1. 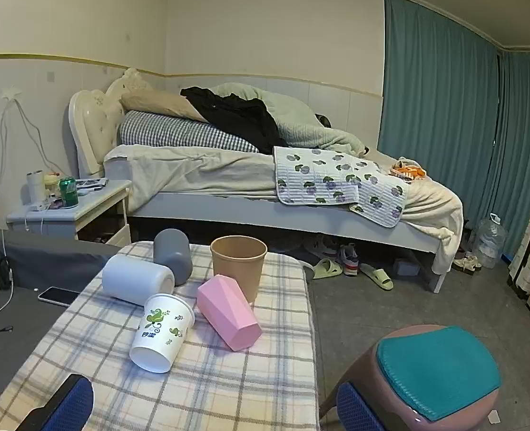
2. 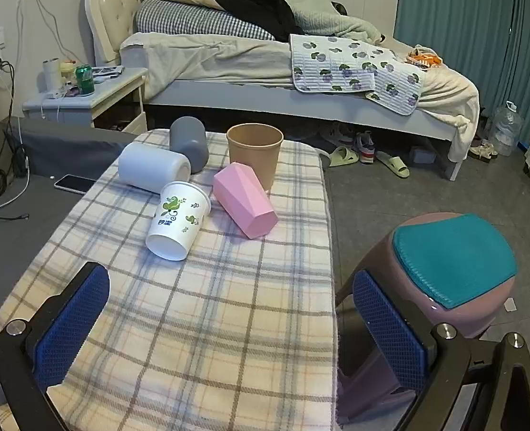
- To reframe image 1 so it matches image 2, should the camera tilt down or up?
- Down.
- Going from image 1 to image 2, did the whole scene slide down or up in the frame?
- Up.
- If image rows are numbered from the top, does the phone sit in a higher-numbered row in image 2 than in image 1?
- No.
